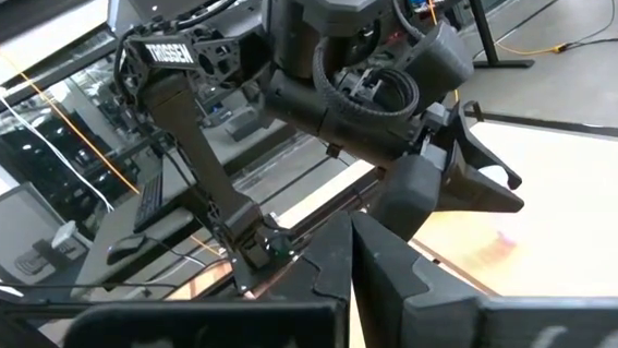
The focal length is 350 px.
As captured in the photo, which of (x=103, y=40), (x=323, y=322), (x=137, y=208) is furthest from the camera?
(x=103, y=40)

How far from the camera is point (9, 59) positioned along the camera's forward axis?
2894mm

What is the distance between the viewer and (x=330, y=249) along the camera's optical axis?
0.08 metres

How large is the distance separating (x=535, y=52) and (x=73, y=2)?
3.87 m

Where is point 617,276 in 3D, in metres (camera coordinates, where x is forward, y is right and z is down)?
(0.227, 0.204, 0.068)

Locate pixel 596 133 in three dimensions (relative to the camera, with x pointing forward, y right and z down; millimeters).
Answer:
(1758, 1486, -208)

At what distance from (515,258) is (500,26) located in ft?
13.67

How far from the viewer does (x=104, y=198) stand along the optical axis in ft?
10.77

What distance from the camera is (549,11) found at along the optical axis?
338.7cm

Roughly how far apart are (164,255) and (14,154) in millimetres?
2976

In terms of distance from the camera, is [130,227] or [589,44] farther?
[589,44]

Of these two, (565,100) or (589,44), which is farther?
(589,44)

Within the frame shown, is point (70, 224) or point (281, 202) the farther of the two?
point (281, 202)

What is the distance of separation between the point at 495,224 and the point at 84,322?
33.8cm

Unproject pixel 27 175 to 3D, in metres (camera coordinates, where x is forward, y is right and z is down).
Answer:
(3.081, -2.406, 0.008)

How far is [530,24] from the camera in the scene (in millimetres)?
3378

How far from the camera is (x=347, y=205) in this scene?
0.73 meters

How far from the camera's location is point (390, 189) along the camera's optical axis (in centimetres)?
19.9

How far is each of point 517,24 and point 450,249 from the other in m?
4.05

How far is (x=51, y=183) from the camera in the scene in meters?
3.15

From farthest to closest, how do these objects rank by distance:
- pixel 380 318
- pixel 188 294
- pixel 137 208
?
pixel 137 208 → pixel 188 294 → pixel 380 318

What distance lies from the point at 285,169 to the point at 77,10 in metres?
2.23

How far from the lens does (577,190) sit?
0.30 m
